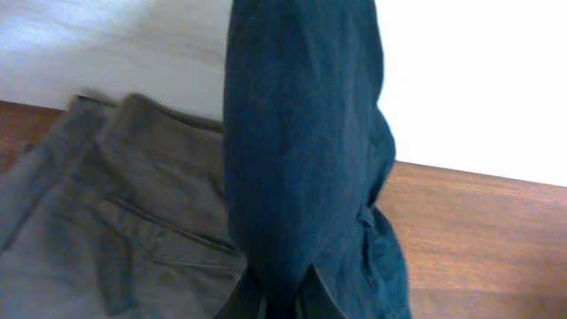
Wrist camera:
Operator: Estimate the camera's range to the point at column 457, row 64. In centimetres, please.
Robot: 21.4 centimetres
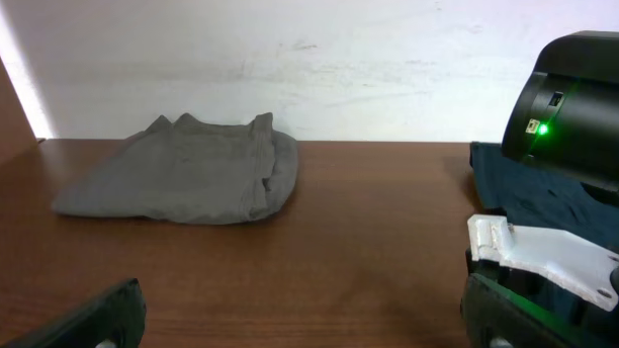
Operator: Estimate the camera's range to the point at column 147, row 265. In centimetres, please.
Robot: 34.0 centimetres
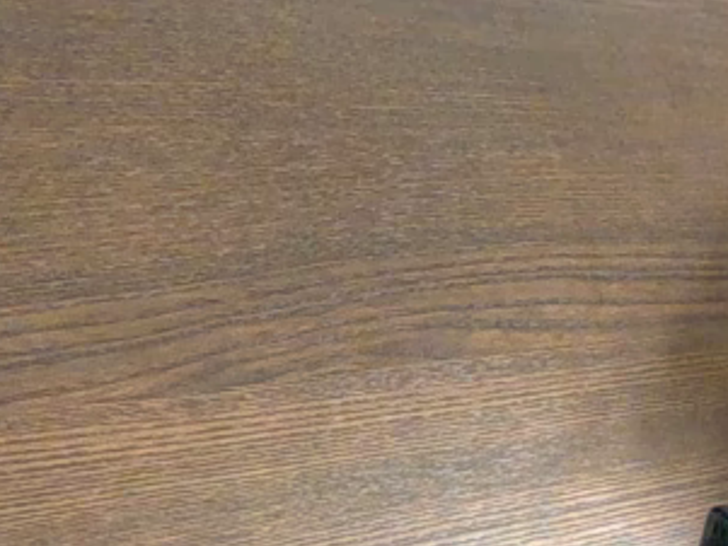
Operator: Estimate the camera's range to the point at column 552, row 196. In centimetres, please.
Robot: 35.4 centimetres
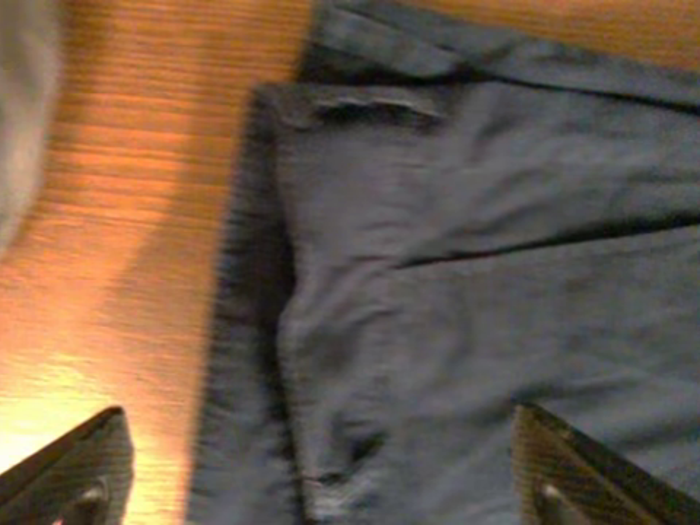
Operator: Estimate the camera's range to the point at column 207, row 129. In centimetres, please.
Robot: 17.4 centimetres
